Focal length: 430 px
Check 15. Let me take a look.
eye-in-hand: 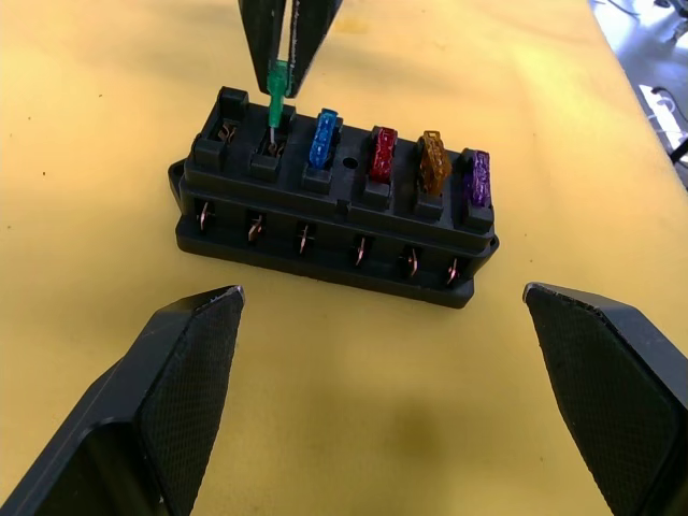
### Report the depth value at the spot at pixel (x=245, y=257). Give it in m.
0.129 meters

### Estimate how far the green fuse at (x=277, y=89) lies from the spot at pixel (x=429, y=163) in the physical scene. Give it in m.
0.046 meters

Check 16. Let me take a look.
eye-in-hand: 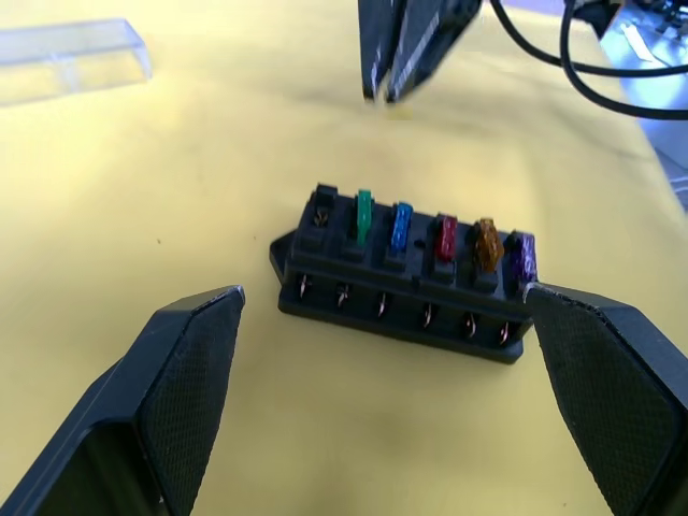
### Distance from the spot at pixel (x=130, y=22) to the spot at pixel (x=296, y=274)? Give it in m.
0.260 meters

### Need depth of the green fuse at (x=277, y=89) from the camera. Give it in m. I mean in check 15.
0.111 meters

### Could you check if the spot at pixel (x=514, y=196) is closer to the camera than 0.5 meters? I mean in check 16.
yes

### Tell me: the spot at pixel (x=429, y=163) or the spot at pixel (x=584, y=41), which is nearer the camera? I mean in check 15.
the spot at pixel (x=429, y=163)

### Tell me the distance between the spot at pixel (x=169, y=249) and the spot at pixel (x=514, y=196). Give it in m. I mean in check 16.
0.172 meters

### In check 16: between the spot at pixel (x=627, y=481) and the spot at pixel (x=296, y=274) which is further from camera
the spot at pixel (x=296, y=274)

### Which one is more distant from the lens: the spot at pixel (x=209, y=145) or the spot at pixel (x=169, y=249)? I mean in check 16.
the spot at pixel (x=209, y=145)

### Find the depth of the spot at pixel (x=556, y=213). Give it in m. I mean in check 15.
0.168 meters

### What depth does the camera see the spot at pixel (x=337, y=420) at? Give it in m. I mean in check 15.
0.108 meters

